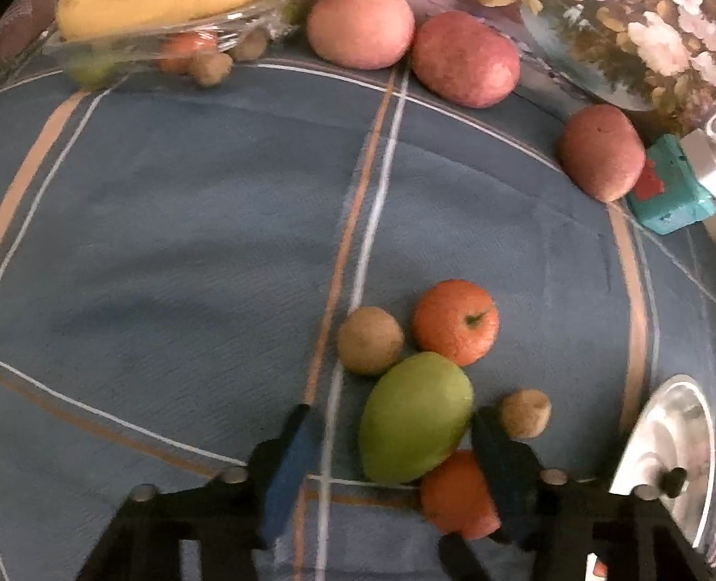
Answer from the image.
Q1. Can you measure point (525, 124) to point (205, 377)? Use inches.
A1. 10.9 inches.

Q2. Based on this photo, what's the distance between point (173, 208) and point (160, 186)? Use inches.
A2. 0.7 inches.

Q3. point (173, 208) further from lens than point (604, 368)
(yes/no)
A3. No.

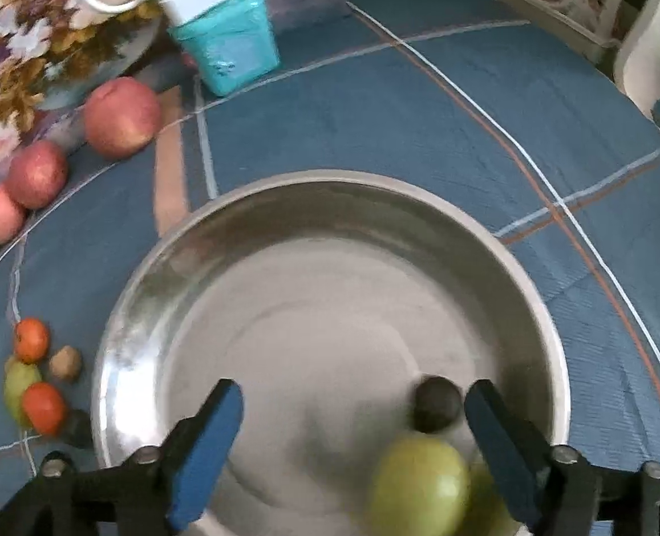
Q4. Can you measure point (390, 41) to point (607, 199)? Use inches.
A4. 9.3 inches.

Q5. Based on this photo, what's the distance between point (361, 441) and point (321, 416)? Use inches.
A5. 0.9 inches.

Q6. point (165, 284) further from lens than point (390, 41)
(yes/no)
A6. No.

